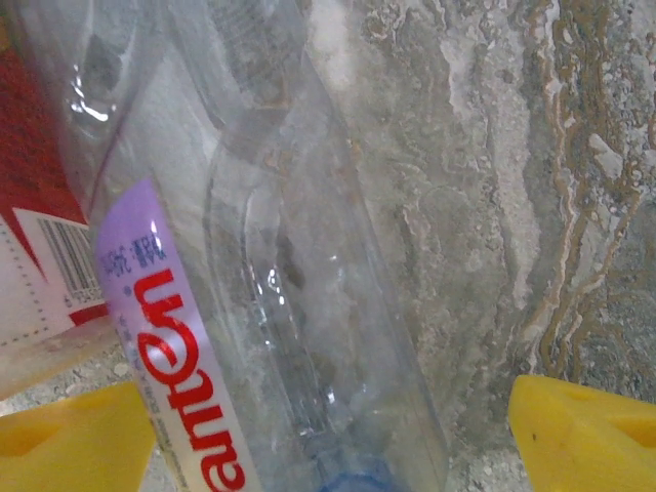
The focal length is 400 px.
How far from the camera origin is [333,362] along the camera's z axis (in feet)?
0.384

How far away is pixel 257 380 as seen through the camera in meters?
0.114

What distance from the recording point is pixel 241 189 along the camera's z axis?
0.115 meters

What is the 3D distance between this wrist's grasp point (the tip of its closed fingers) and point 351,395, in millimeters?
26

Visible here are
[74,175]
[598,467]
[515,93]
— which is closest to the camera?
[598,467]

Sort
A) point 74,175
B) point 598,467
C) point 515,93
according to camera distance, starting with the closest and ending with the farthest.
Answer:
point 598,467 < point 74,175 < point 515,93

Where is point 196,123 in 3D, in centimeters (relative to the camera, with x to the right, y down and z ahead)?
(-3.8, -3.5, 11.3)

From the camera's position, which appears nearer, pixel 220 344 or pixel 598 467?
pixel 598 467

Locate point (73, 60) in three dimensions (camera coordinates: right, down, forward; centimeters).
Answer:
(-7.1, -5.1, 10.9)

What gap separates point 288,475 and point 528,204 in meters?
0.110

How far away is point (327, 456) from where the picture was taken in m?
0.116

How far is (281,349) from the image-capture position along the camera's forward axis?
0.377 feet

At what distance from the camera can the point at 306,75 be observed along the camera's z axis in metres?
0.118

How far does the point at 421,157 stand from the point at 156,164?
0.254ft

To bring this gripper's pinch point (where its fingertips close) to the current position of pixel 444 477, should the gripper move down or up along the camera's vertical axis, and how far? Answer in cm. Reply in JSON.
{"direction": "down", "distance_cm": 3.5}

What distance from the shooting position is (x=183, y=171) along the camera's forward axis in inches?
4.43

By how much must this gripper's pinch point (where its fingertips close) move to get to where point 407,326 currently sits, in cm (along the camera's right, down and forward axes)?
(2.2, -1.1, 2.7)

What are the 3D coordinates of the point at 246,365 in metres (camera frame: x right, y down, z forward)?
(-0.024, 0.034, 0.114)

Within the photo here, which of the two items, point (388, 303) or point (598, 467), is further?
point (388, 303)

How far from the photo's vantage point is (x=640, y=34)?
0.133m

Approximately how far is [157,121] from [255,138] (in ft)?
0.091

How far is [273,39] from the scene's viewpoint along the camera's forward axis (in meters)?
0.117

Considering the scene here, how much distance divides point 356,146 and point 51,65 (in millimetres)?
87

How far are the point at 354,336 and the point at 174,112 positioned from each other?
8.2 centimetres

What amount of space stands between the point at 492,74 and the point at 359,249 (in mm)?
70

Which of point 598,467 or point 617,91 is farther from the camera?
point 617,91

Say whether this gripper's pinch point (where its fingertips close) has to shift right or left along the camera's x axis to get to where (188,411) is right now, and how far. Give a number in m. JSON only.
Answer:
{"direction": "left", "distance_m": 0.026}
